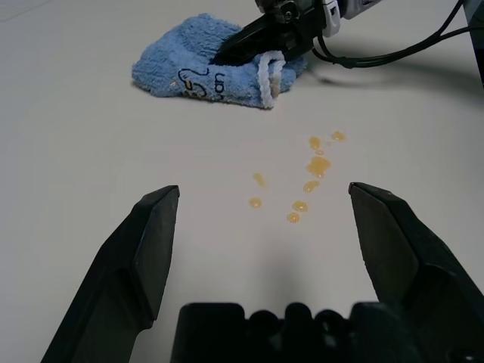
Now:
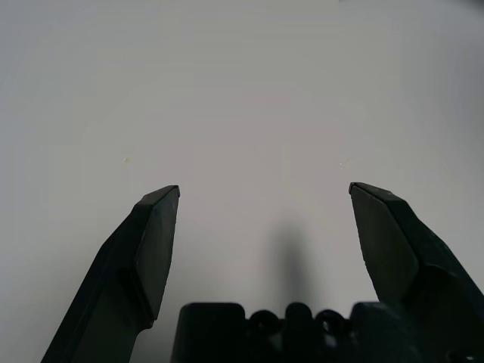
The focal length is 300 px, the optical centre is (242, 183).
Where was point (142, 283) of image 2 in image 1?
on the gripper
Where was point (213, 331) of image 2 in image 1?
on the gripper
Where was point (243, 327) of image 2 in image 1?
on the gripper
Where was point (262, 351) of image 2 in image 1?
on the gripper
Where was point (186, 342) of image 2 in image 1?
on the gripper
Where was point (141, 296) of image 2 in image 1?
on the gripper
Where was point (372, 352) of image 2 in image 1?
on the gripper
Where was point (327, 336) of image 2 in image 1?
on the gripper
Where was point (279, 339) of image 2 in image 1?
on the gripper
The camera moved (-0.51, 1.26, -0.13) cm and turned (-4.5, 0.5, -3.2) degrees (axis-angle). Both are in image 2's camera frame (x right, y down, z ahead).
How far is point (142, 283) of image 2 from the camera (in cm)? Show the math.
Same point in image 1: it moves with the camera, so can't triangulate
Depth ≈ 7.9 cm
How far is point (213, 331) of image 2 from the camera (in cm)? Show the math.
Same point in image 1: it moves with the camera, so can't triangulate
Depth ≈ 5.8 cm
